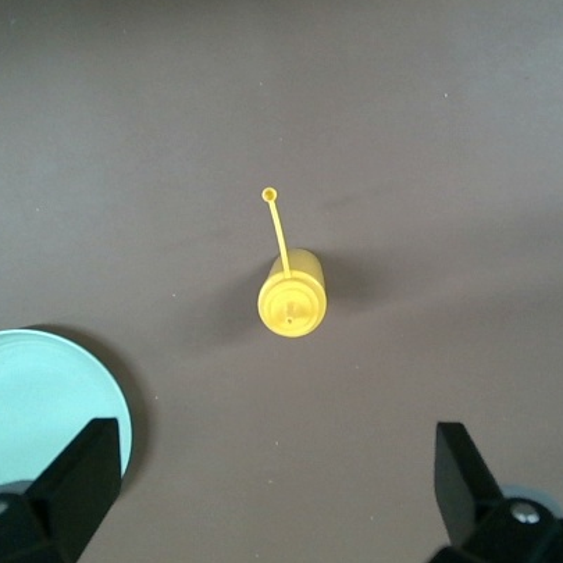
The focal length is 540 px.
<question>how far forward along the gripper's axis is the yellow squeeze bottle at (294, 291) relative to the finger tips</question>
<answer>20.2 centimeters</answer>
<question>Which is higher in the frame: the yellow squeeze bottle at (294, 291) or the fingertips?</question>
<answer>the yellow squeeze bottle at (294, 291)</answer>
